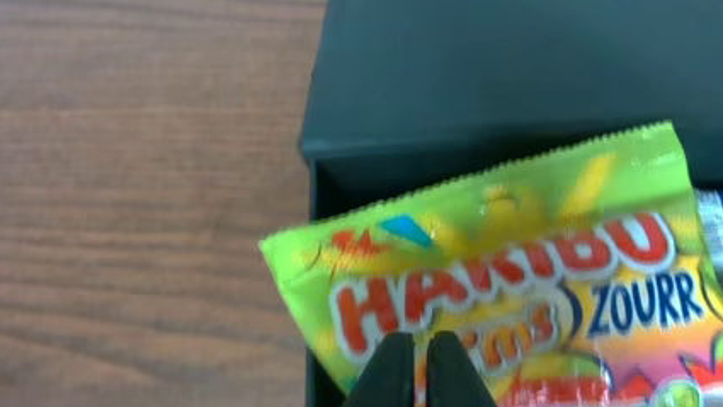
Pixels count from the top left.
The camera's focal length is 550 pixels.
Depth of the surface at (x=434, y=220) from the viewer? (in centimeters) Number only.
17.4

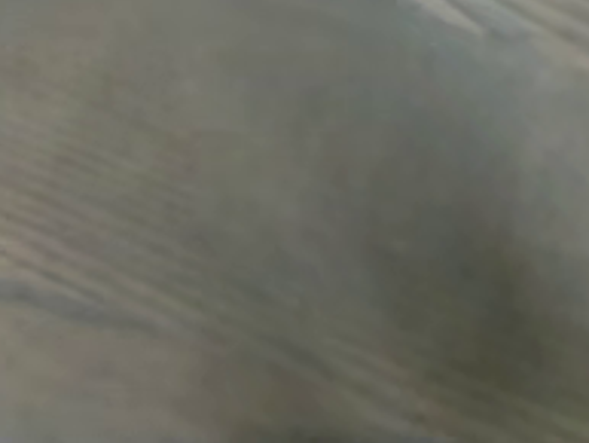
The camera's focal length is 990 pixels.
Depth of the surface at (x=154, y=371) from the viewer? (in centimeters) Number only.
36.3

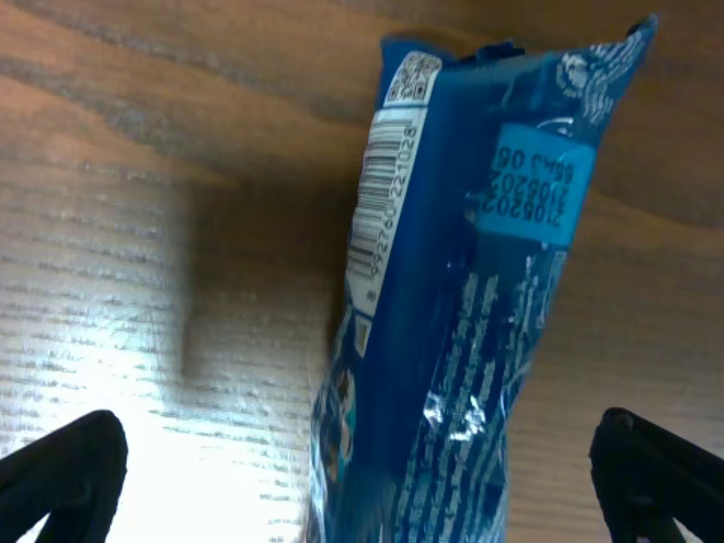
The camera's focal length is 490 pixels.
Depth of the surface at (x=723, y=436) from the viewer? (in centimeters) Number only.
14.0

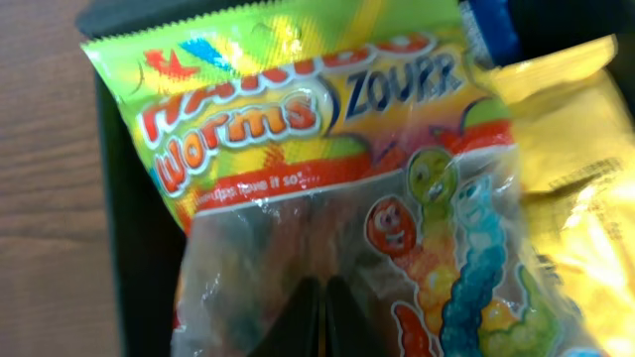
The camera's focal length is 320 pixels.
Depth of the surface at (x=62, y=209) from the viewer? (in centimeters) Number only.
20.4

